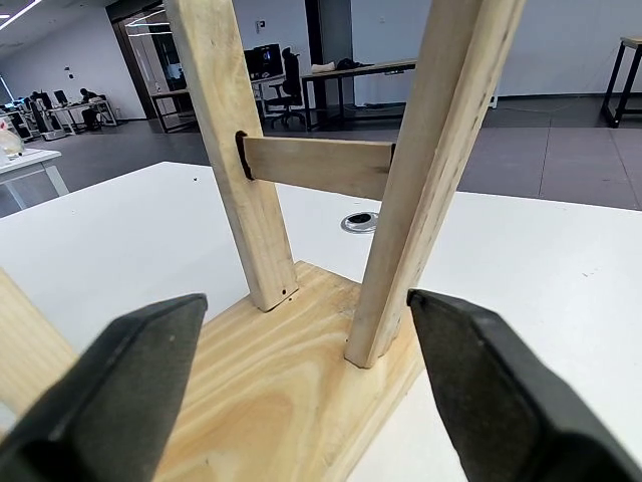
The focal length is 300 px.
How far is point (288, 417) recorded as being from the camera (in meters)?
0.176

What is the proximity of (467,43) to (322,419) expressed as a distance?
0.180 metres

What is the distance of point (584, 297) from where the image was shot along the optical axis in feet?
0.761

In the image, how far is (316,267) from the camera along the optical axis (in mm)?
294

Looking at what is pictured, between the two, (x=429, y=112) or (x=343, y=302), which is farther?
(x=343, y=302)

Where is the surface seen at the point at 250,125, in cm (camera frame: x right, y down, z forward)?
(-4.2, -8.5, 18.7)

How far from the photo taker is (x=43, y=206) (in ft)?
2.070

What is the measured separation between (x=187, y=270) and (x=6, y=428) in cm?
18.7

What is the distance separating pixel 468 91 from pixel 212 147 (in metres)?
0.141

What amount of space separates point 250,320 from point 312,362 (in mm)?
70

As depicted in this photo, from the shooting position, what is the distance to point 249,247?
0.217m

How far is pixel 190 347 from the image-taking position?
88mm

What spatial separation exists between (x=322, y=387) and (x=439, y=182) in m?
0.136

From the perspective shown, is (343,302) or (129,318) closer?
(129,318)

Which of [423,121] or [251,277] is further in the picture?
[251,277]

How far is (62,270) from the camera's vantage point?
39.2 centimetres

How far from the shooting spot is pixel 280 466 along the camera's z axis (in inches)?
6.16

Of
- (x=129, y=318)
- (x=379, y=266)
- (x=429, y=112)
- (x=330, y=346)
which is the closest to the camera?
(x=129, y=318)

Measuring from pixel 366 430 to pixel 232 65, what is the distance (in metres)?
0.214

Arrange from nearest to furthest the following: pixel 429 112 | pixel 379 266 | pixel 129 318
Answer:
pixel 129 318 < pixel 429 112 < pixel 379 266

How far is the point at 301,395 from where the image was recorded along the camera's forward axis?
18.6 centimetres

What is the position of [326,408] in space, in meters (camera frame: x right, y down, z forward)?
(0.005, 0.084, 0.177)

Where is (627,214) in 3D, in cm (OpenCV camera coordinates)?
(31.1, -4.9, 30.2)
